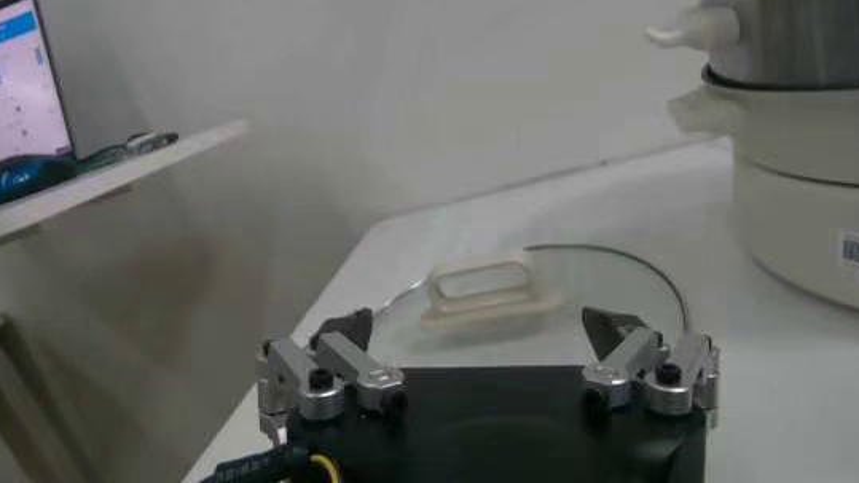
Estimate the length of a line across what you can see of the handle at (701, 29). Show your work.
True size ≈ 6.3 cm
Opposite edges: (647, 29), (740, 29)
Size in the image = 740 - 647 = 93 px
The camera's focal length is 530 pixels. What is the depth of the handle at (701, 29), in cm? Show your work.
Depth = focal length * true size / size in the image = 530 * 6.3 / 93 = 35.9 cm
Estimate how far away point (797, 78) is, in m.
0.290
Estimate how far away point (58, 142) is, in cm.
71.4
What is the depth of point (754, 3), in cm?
29.9
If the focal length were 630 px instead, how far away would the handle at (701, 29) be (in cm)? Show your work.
Depth = focal length * true size / size in the image = 630 * 6.3 / 93 = 42.7 cm
